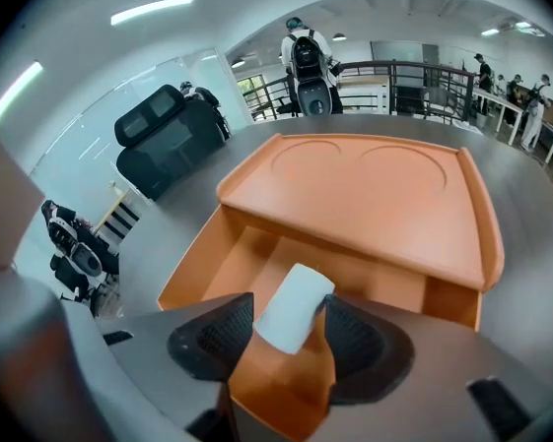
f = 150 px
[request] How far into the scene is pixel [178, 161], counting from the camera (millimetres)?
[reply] ~611 millimetres
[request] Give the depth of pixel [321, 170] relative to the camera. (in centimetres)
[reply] ~14.4 centimetres
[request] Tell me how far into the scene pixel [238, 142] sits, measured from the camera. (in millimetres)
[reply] ~561 millimetres
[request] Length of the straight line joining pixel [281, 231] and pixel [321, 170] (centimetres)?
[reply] ~8.6 centimetres
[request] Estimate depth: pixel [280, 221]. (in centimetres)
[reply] ~12.8 centimetres
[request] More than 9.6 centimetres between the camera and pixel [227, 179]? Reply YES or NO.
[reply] YES
